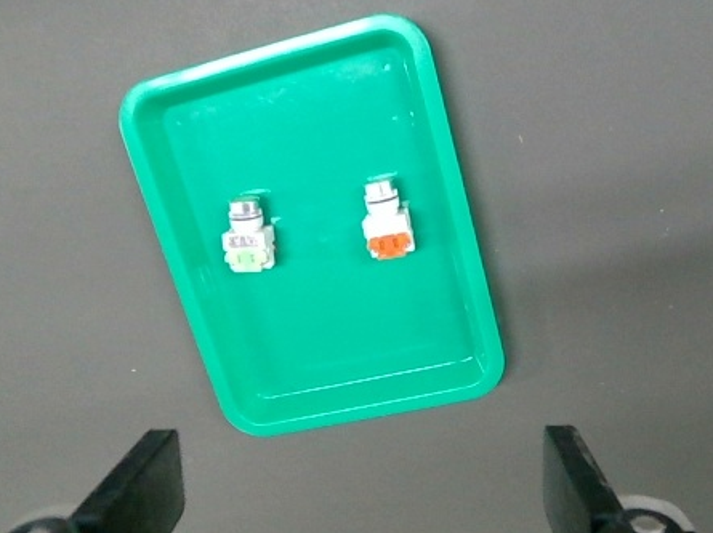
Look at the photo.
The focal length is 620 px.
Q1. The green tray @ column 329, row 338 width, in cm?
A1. 26.3 cm, roughly.

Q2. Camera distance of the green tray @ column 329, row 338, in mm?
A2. Somewhere near 577 mm.

